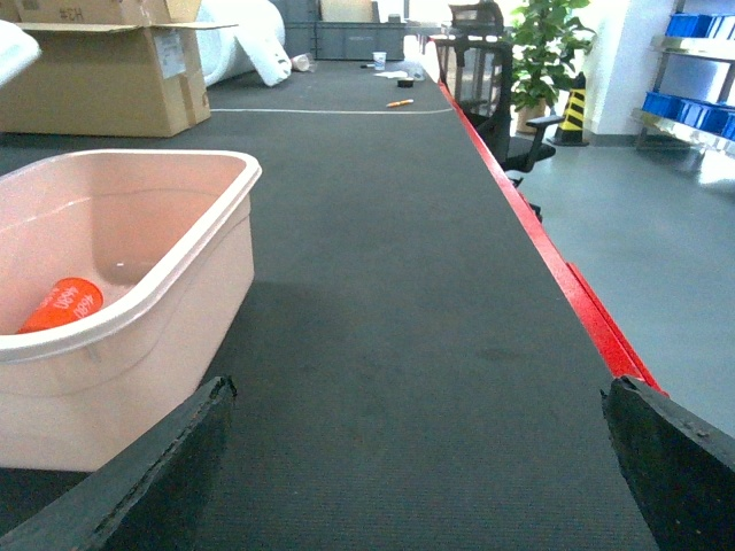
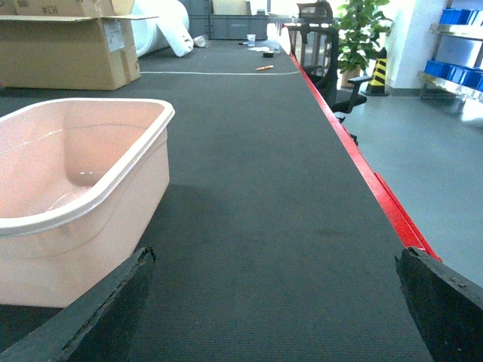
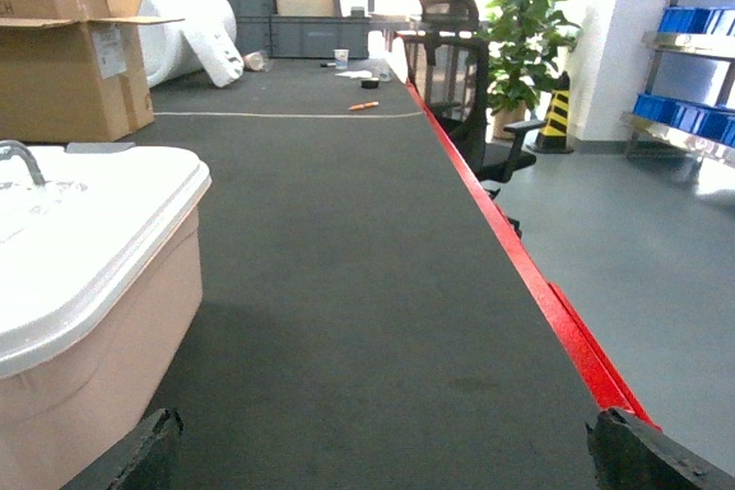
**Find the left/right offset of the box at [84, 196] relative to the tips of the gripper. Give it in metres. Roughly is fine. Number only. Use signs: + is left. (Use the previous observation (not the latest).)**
+0.15

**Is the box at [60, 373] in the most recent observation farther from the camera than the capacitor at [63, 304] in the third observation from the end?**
no

